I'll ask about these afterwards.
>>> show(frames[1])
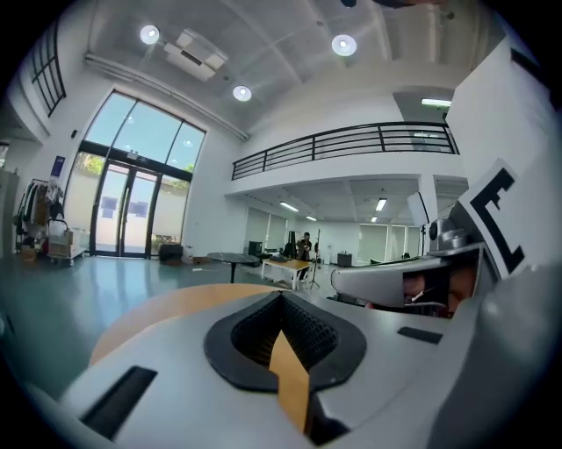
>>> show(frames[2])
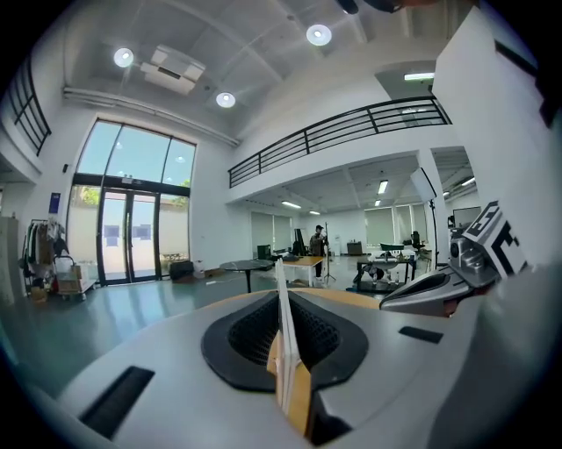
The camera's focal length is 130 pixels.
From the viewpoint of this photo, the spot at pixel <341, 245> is 5.91 m away.
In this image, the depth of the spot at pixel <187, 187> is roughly 3.51 m.
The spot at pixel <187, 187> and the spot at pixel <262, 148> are 2.57 m apart.
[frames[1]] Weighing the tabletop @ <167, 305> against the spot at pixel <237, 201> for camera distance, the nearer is the tabletop @ <167, 305>.
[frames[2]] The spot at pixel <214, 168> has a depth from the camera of 4.04 m.
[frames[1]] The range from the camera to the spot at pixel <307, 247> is 3.90 m.
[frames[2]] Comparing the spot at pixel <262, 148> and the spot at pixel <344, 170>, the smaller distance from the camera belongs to the spot at pixel <344, 170>.
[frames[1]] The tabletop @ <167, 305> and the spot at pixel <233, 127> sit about 5.22 m from each other.
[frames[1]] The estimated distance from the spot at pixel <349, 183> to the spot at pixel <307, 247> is 2.10 m.
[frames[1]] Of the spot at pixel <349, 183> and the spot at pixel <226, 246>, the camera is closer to the spot at pixel <349, 183>.
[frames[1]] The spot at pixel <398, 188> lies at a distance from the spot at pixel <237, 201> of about 4.99 m.
